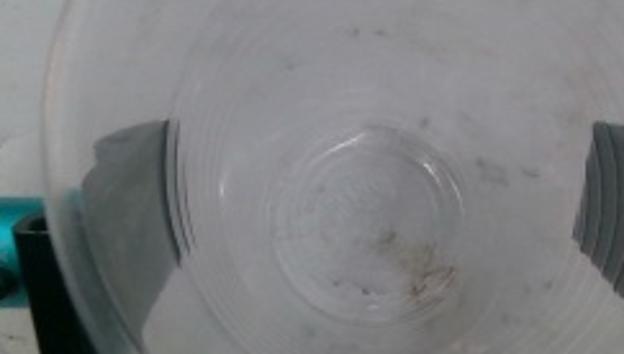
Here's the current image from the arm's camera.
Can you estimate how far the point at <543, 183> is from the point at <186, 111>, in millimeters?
About 93 mm
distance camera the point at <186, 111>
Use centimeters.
About 14.5 cm
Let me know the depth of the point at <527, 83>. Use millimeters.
About 145 mm
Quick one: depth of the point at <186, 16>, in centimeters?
About 15.0 cm
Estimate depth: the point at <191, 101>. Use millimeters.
About 145 mm
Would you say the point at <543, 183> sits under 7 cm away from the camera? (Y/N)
N
